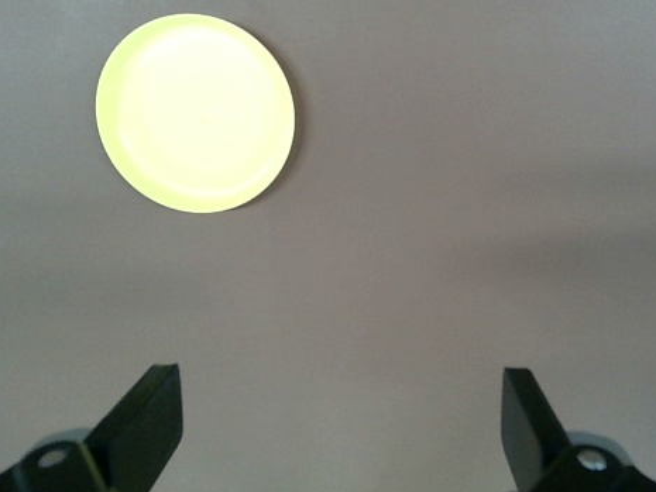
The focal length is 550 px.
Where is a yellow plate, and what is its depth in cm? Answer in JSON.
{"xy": [193, 99], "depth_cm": 52.0}
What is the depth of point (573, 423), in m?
0.592
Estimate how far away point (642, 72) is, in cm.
51.8
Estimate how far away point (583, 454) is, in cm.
10.5
